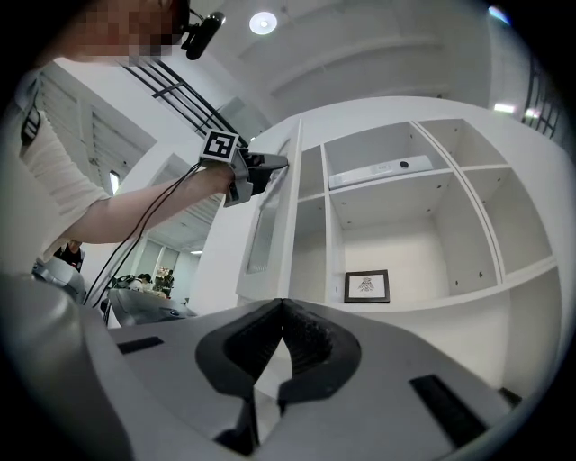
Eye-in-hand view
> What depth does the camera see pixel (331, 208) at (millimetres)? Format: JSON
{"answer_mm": 384}
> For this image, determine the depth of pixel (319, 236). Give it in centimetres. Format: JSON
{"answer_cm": 60.7}
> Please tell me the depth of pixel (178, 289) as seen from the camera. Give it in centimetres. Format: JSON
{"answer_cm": 426.9}
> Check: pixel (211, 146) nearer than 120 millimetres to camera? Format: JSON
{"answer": false}
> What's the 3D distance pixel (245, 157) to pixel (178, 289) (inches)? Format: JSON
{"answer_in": 246.7}
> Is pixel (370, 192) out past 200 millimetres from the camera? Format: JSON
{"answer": true}
